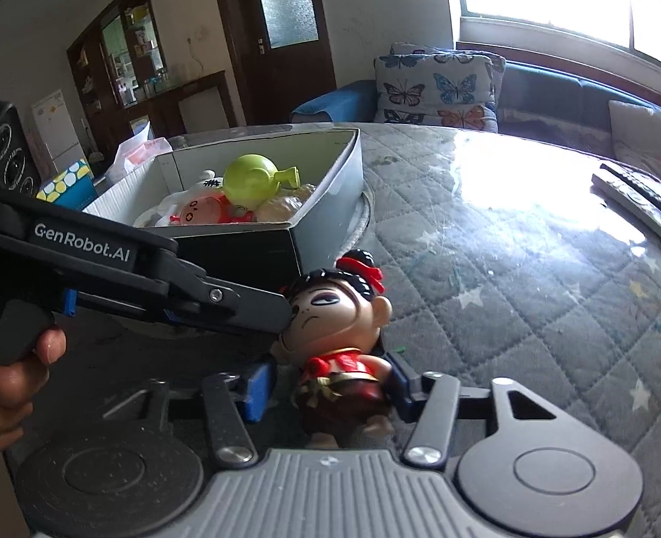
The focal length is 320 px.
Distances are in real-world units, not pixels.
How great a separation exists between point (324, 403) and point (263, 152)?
30.3cm

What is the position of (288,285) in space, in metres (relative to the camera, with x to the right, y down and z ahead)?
(-0.025, 0.010, 0.194)

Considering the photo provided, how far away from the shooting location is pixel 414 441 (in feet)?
0.196

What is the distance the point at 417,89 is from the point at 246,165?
4.738 ft

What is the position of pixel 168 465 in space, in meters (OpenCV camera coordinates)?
(-0.031, 0.037, 0.047)

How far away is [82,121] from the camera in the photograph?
10.456 feet

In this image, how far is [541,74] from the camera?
1175 millimetres

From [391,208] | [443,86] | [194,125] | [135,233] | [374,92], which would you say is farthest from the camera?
[194,125]

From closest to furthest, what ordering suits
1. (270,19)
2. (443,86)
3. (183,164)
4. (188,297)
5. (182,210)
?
(188,297)
(182,210)
(183,164)
(443,86)
(270,19)

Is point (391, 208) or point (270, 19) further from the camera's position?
point (270, 19)

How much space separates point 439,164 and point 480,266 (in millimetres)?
195

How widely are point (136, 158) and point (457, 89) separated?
139.1cm

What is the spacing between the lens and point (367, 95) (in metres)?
1.474

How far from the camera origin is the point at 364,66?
1.734 meters

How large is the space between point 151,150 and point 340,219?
47.2cm

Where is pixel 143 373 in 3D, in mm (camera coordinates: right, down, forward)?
(-136, 75, 196)

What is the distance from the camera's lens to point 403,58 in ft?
4.377

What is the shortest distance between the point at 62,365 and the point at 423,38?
207.1 centimetres

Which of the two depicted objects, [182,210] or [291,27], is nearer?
[182,210]

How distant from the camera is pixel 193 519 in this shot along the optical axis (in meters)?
0.036

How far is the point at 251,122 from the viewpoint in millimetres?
2445

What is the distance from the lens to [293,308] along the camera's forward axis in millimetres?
144

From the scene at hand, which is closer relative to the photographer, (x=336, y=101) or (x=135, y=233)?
(x=135, y=233)
